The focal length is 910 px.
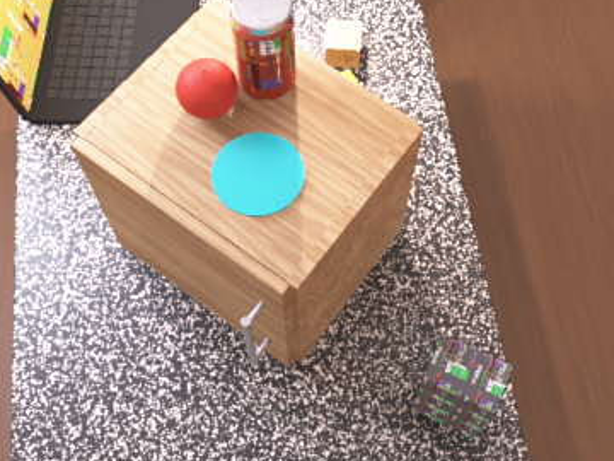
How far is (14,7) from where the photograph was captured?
131.6 centimetres

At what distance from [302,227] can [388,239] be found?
293 millimetres

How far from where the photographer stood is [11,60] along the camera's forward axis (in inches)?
51.53

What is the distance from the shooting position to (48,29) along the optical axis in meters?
1.44

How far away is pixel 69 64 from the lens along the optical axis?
1.41 m

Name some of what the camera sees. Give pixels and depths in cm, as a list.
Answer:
- box [461,386]: 106.7 cm
- coaster [258,175]: 102.0 cm
- jar [263,40]: 94.6 cm
- block [343,43]: 137.6 cm

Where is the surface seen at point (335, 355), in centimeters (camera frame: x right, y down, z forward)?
(3.9, 16.5, 124.5)

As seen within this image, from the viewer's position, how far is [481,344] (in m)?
1.25

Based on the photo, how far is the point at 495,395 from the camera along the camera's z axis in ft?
3.48

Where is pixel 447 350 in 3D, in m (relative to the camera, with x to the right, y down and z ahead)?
(0.165, 0.141, 1.083)

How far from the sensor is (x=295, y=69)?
3.538 feet

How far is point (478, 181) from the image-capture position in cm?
214.2
